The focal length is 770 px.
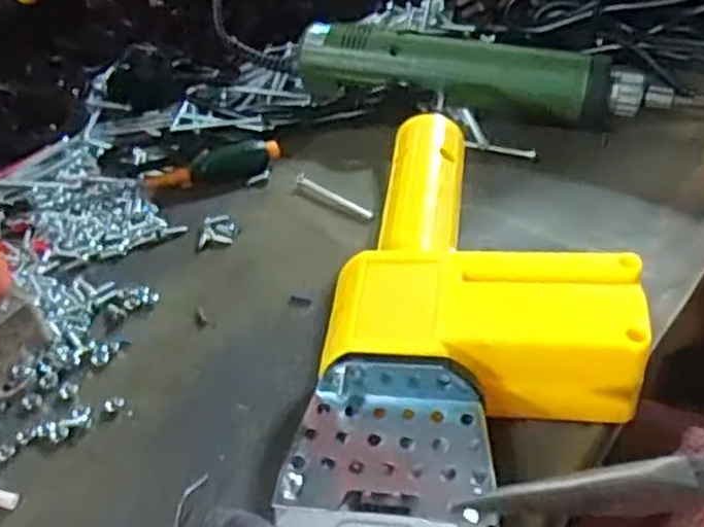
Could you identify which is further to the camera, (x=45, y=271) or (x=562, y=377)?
(x=45, y=271)

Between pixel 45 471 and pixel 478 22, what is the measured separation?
1.319ft

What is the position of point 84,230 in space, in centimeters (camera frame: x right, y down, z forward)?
(-13.9, -1.7, 40.2)

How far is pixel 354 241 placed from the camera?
15.12 inches

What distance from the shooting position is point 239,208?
414 millimetres

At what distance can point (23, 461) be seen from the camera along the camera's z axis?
296 mm

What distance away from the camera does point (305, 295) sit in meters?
0.35

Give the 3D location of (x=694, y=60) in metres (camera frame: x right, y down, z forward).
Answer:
(0.216, -0.128, 0.478)

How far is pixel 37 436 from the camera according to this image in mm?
303

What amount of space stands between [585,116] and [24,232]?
0.32 metres

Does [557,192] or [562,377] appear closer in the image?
[562,377]

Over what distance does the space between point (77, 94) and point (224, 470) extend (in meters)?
0.33

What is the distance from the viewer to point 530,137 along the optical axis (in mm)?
445

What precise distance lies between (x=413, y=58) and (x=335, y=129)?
63 millimetres

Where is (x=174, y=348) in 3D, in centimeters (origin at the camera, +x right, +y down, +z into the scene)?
(-7.7, 3.7, 33.7)

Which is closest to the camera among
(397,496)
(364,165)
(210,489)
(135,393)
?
(397,496)

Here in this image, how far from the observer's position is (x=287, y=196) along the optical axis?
423 mm

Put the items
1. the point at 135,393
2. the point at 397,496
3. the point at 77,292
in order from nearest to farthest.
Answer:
the point at 397,496
the point at 135,393
the point at 77,292

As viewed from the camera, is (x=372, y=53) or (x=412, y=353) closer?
(x=412, y=353)

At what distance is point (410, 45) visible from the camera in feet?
1.48

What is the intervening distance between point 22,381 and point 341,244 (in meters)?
0.16

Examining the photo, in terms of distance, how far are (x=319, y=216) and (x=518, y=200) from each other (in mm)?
105

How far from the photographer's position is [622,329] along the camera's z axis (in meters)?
0.25
